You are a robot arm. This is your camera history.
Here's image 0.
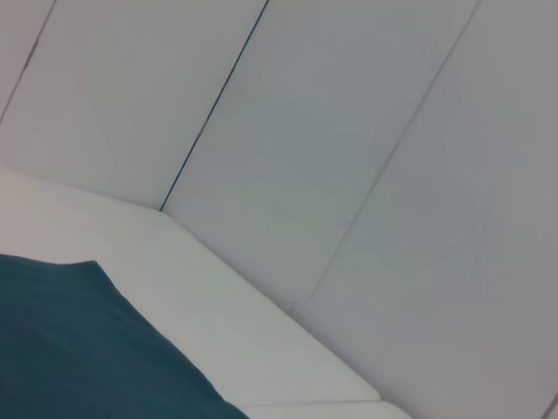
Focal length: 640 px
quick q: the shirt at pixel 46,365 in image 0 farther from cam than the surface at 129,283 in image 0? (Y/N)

N

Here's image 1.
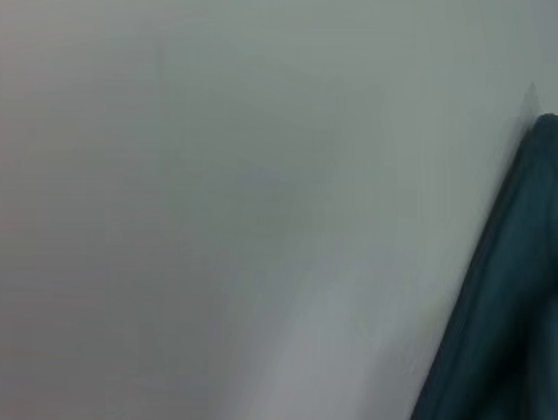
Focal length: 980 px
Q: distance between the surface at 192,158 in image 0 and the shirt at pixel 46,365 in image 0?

74 cm

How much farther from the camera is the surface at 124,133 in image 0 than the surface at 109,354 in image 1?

98 cm

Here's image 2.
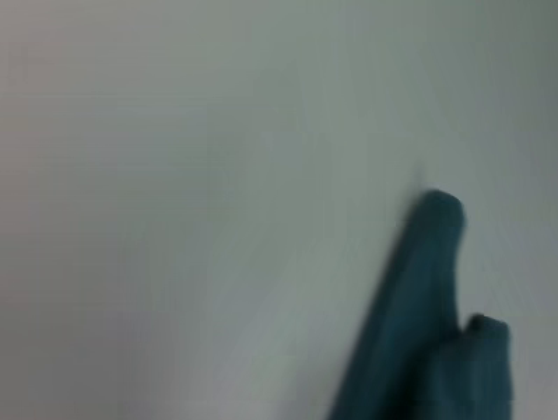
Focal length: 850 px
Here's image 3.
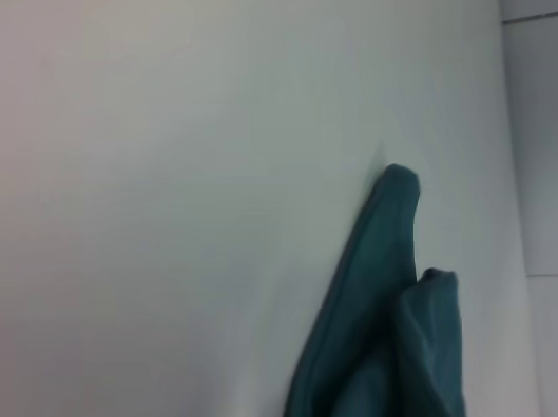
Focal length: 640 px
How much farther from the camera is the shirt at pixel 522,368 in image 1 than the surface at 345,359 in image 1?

7 cm

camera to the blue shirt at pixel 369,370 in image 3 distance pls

22 cm

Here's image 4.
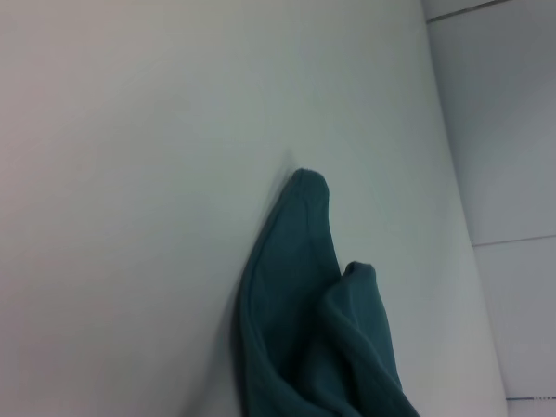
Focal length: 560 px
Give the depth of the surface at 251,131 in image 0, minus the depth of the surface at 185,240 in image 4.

97 cm

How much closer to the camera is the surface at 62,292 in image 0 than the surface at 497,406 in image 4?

29 cm

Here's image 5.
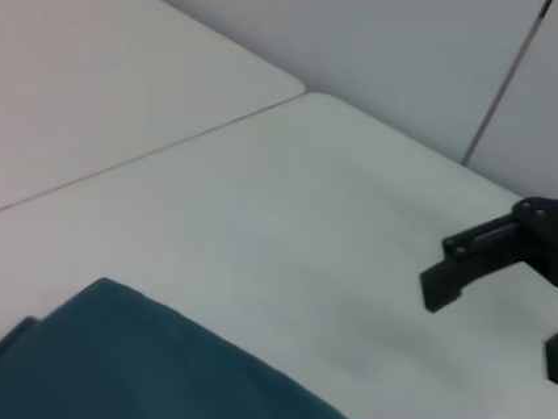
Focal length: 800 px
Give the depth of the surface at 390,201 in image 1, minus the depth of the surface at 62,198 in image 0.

-77 cm

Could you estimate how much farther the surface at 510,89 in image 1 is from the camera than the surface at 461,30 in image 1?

4 cm

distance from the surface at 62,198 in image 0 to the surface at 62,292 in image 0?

36 cm

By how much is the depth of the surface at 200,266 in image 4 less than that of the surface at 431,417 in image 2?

7 cm

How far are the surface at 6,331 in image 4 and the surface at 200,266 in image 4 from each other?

8 cm

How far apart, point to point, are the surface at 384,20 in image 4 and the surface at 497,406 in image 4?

70 cm

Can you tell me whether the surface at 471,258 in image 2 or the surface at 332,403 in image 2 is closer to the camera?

the surface at 332,403 in image 2

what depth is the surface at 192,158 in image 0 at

123 cm

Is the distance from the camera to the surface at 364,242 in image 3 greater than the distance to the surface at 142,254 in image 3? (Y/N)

Y

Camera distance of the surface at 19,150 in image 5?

55 cm

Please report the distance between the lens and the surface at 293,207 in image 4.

25 cm

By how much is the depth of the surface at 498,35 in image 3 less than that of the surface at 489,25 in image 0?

13 cm

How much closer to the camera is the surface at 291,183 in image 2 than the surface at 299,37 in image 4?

10 cm

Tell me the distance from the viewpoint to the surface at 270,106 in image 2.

21 cm

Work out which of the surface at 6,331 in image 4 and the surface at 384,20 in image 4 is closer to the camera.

the surface at 6,331 in image 4

